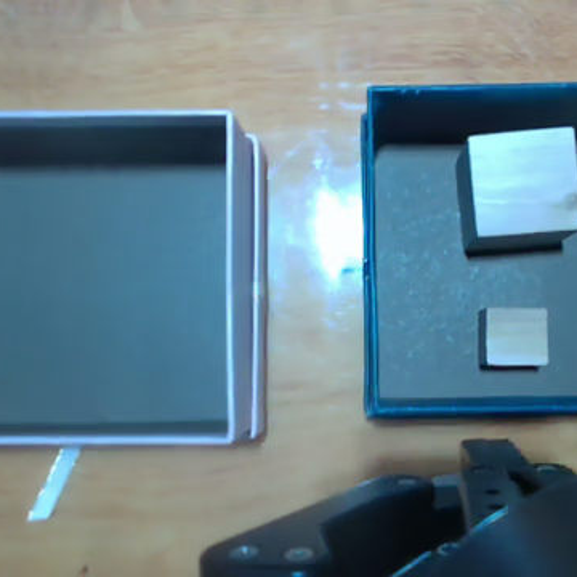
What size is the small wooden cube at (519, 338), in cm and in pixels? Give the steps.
Physical span ≈ 3.3 cm
Edges: (480, 338), (547, 338)
Span in pixels = 547 - 480 = 67 px
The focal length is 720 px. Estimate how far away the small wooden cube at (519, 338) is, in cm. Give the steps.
Depth = focal length × physical span / span in pixels = 720 × 3.3 / 67 = 35.5 cm
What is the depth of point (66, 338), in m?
0.387
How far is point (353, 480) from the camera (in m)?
0.388
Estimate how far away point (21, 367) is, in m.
0.385
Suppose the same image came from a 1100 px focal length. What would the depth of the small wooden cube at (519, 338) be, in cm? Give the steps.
Depth = focal length × physical span / span in pixels = 1100 × 3.3 / 67 = 54.2 cm
